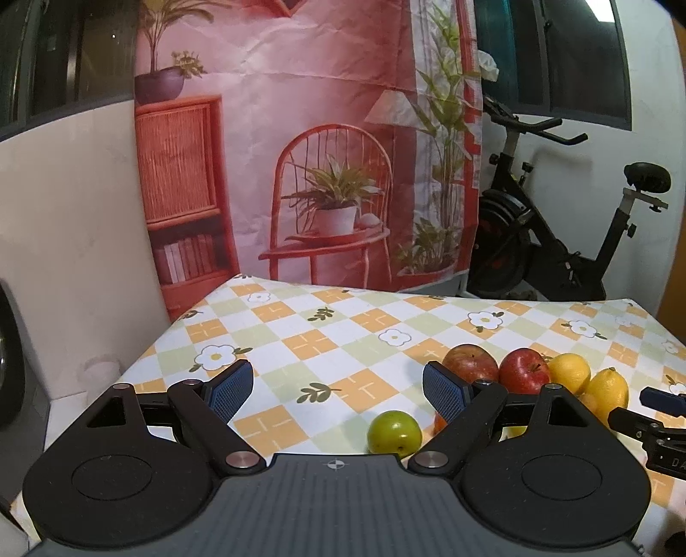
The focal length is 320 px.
Length of the straight line joining point (113, 222) and point (257, 40)?
[A] 31.6 cm
[B] 67.5 cm
Answer:
B
Could you tell me how far apart point (318, 401) and point (322, 294) really are?
[A] 72.8 cm
[B] 25.3 cm
[C] 42.9 cm
Answer:
B
Camera distance of point (113, 222)?
[A] 80.7 cm
[B] 33.3 cm
[C] 125.5 cm
[D] 51.8 cm
Answer:
A
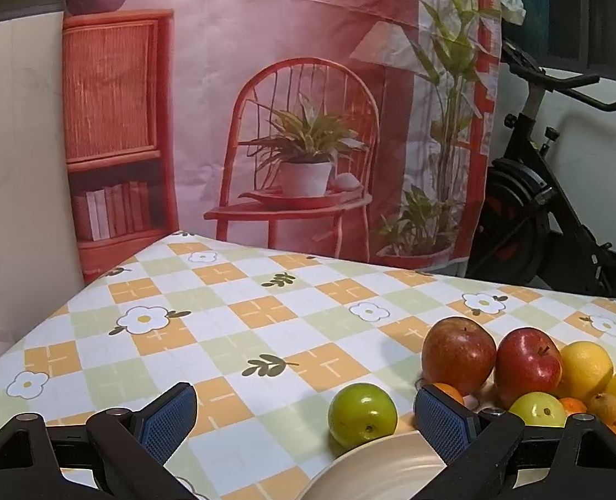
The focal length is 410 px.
Length of the straight line joining point (604, 437) and point (489, 273)?
[A] 148.3 cm
[B] 93.8 cm
[C] 234.4 cm
Answer:
A
Could you tell me how far apart point (248, 145) and point (139, 108) really are?
[A] 24.7 cm
[B] 5.7 cm
[C] 11.8 cm
Answer:
A
Camera distance of point (489, 273)?
[A] 306.2 cm
[B] 142.3 cm
Answer:
B
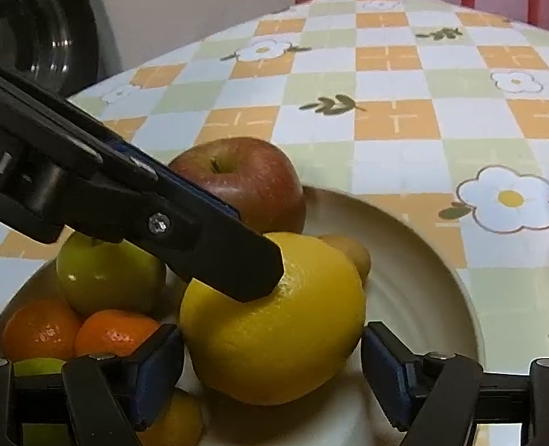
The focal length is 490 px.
Length of the straight line joining point (197, 94) and point (164, 393)?
[A] 32.0 cm
[B] 54.9 cm
[C] 18.6 cm
Answer:
A
Could you tell me how far apart point (497, 365) and point (131, 219) really are?
[A] 7.3 cm
[B] 14.0 cm
[C] 3.8 cm
[D] 27.1 cm
Answer:
B
Camera distance of point (211, 344)?
[A] 13.2 cm
[B] 34.9 cm
[C] 21.4 cm
[D] 56.7 cm
Answer:
A
